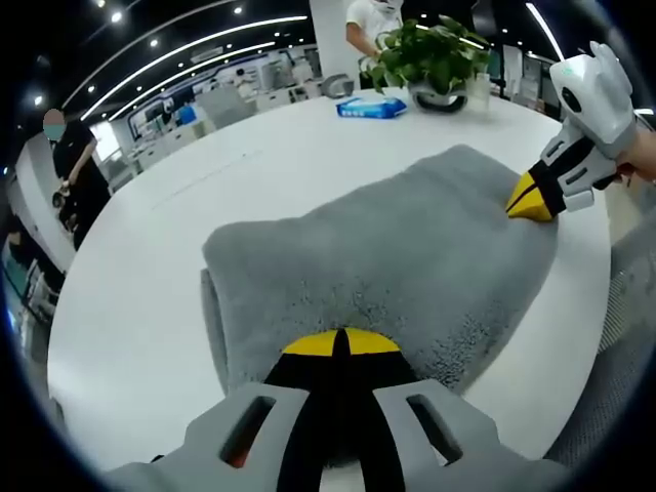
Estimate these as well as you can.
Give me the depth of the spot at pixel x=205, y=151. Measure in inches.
21.0 inches
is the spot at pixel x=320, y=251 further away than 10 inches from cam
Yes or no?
no
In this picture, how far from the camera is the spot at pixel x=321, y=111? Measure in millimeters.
618 millimeters
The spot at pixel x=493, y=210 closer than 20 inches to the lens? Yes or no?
yes
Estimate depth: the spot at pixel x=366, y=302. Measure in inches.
4.9 inches
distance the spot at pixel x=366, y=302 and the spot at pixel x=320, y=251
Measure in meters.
0.050 meters
